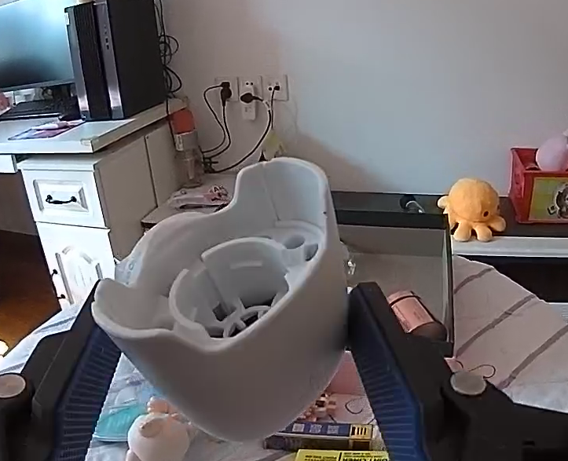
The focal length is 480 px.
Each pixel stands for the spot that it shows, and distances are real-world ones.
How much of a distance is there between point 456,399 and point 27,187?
147.4 cm

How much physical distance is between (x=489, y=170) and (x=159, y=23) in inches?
48.27

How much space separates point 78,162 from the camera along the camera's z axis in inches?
47.68

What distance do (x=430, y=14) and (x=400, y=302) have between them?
1.19m

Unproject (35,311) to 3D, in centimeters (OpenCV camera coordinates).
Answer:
(-96.8, 34.5, 172.5)

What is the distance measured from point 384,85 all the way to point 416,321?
119.8 cm

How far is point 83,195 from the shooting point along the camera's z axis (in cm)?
125.4

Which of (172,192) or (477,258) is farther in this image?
(172,192)

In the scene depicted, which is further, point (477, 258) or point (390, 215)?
point (477, 258)

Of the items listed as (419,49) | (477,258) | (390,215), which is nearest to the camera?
(390,215)

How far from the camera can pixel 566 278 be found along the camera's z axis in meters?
1.18

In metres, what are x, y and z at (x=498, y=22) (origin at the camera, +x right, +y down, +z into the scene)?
(0.663, -0.600, 1.261)

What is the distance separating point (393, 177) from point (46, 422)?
5.116 ft

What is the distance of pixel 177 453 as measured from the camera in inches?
11.26

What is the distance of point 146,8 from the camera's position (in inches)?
55.05

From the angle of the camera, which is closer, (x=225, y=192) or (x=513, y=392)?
(x=513, y=392)

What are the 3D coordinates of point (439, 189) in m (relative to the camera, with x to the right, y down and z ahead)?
(0.513, -0.124, 1.536)

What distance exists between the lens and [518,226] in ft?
4.17

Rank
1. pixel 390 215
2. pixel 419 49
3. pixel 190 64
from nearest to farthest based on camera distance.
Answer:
pixel 390 215
pixel 419 49
pixel 190 64

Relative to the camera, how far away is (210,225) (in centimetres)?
10.9

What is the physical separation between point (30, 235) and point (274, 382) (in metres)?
2.50

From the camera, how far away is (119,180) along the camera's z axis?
131.6cm

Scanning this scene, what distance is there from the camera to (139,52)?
4.575ft
